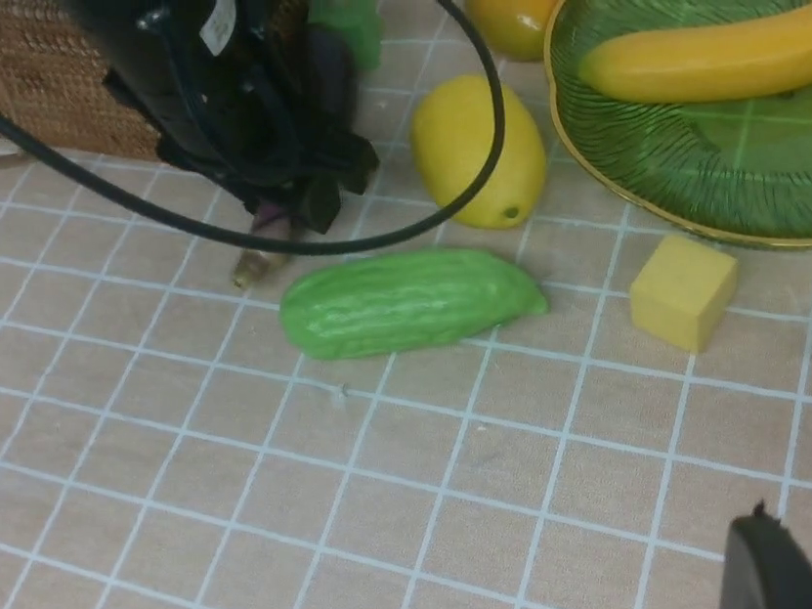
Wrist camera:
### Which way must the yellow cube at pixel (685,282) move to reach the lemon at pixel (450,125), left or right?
left

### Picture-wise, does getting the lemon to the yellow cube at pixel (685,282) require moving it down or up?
down

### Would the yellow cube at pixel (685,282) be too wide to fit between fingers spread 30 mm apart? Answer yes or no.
yes

